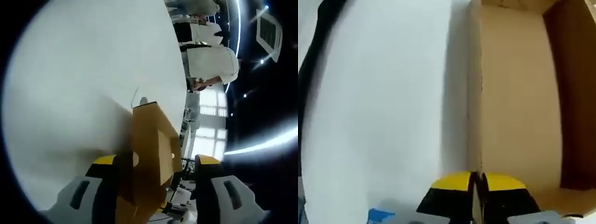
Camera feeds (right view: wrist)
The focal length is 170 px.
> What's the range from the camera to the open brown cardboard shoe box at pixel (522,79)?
194 mm.
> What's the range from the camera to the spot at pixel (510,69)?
196 mm.
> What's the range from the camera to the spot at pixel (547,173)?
173 mm.
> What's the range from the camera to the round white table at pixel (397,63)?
198 mm.
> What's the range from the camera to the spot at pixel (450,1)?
217 mm.
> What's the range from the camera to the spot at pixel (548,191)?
164 mm.
